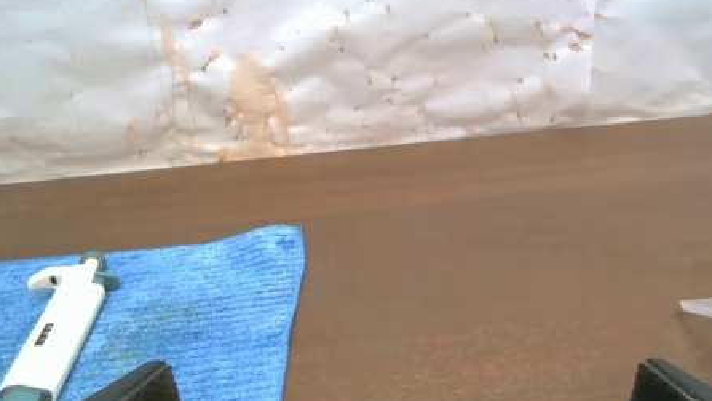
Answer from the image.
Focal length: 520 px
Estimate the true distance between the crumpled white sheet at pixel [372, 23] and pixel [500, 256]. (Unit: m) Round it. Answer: 0.30 m
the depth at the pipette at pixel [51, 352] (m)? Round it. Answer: 0.34 m
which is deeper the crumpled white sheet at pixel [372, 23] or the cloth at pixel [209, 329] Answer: The crumpled white sheet
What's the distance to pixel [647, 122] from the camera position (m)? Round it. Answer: 0.59 m
